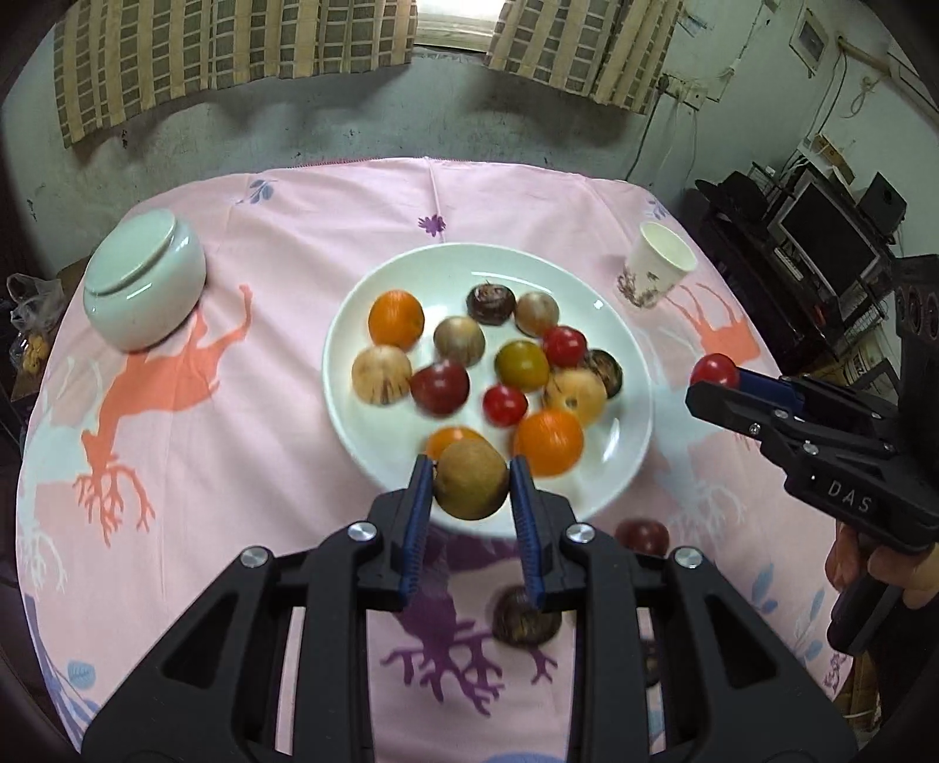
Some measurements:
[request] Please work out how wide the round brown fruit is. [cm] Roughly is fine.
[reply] 3
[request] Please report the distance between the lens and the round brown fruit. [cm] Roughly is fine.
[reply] 11
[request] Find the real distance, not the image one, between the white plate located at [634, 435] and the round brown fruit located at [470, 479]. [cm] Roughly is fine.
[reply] 19
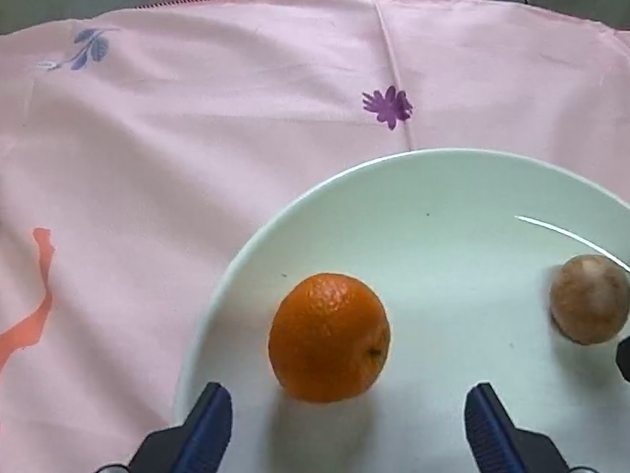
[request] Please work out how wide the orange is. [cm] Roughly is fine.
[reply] 4
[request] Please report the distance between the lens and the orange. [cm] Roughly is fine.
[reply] 14
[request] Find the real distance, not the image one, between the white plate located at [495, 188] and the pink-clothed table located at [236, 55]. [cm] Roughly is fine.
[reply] 19
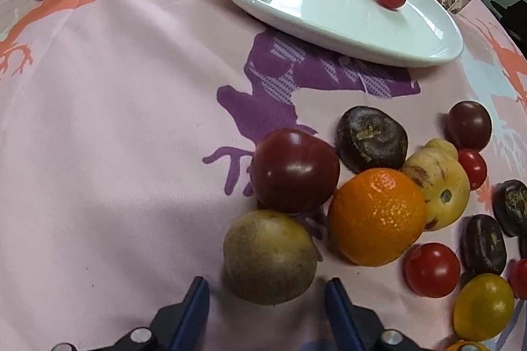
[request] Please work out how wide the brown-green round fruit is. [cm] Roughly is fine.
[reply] 4
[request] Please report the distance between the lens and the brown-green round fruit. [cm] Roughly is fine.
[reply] 11
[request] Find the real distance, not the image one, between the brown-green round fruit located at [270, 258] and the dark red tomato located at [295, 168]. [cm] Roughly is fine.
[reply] 4
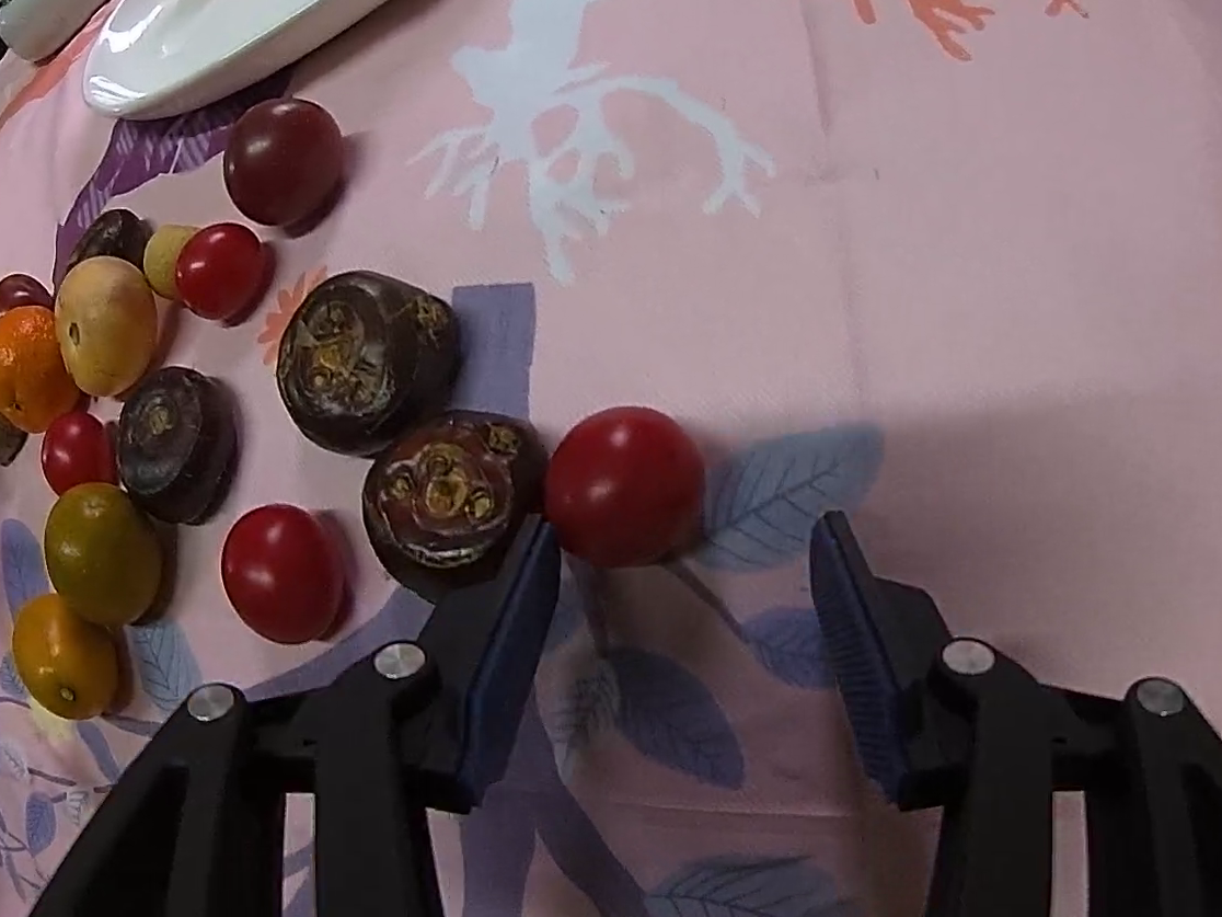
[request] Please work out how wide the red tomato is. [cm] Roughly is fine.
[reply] 3
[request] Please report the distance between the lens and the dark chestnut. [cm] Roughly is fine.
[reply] 13
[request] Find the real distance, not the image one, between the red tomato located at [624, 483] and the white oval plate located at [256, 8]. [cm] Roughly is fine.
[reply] 31
